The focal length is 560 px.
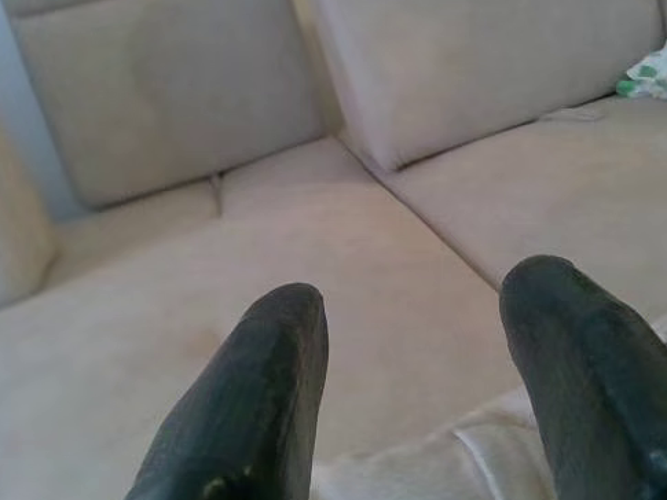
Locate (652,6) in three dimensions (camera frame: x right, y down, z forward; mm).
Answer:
(561, -429, 944)

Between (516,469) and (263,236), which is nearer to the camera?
(516,469)

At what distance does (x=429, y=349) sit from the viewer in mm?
527

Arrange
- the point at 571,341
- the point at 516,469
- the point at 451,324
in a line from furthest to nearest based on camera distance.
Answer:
1. the point at 451,324
2. the point at 516,469
3. the point at 571,341

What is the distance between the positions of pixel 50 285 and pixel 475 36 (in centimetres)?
79.6

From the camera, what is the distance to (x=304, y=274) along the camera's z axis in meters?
0.74

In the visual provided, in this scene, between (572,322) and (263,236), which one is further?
(263,236)

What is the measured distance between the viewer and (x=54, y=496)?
18.61 inches

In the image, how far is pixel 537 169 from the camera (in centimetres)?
80.9

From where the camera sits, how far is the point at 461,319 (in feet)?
1.84

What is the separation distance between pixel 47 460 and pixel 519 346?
1.751 ft

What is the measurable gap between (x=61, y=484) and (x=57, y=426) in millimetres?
86

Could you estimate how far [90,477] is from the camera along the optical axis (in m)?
0.48

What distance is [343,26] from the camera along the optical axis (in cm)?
90.1

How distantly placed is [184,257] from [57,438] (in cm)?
36.8

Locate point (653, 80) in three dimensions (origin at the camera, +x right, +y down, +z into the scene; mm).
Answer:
(535, -283, 900)

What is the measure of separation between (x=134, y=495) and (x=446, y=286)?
59.1 centimetres

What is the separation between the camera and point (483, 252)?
28.09 inches

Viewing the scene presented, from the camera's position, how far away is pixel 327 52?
99.0 centimetres

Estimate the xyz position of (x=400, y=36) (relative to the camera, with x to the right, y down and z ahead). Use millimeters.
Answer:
(109, -346, 898)

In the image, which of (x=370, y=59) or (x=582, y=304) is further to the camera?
(x=370, y=59)

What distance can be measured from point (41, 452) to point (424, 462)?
423 millimetres

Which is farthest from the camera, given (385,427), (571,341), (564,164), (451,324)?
(564,164)
